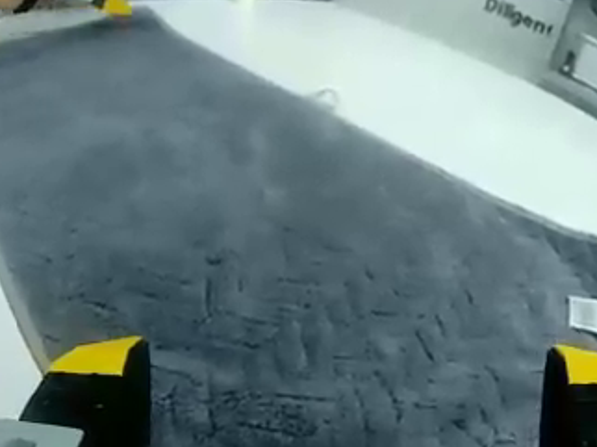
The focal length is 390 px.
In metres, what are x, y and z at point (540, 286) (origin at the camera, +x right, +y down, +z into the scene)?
(0.169, 0.050, 0.239)

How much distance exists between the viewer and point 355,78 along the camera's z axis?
20.10 inches

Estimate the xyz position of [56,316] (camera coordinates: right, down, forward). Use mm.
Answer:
(-115, 47, 158)

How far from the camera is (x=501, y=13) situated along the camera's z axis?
210.1 cm

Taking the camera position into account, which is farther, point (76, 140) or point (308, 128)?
point (308, 128)

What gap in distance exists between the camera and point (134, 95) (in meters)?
0.340

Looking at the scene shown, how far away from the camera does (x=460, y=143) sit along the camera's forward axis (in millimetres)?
412

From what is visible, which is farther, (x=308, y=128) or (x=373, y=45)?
(x=373, y=45)

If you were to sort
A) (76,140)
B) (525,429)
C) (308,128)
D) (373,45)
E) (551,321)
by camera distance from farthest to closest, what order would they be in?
(373,45)
(308,128)
(76,140)
(551,321)
(525,429)

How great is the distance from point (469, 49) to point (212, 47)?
245.6cm

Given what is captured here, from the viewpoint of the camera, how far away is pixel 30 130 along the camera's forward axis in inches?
10.25

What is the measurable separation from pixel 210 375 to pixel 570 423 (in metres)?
0.134

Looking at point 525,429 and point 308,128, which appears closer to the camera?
point 525,429

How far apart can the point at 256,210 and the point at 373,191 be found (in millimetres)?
96

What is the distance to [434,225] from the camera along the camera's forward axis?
275mm

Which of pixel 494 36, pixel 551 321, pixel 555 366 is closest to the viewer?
pixel 555 366

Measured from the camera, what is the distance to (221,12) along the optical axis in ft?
2.318

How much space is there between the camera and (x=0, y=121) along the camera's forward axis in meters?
0.259

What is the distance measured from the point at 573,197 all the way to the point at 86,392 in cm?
47.6

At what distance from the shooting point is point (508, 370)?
181mm

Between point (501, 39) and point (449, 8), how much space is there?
435 millimetres

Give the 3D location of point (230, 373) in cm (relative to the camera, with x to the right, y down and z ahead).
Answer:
(-3.0, 6.5, 16.0)

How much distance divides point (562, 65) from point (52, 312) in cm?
253.5
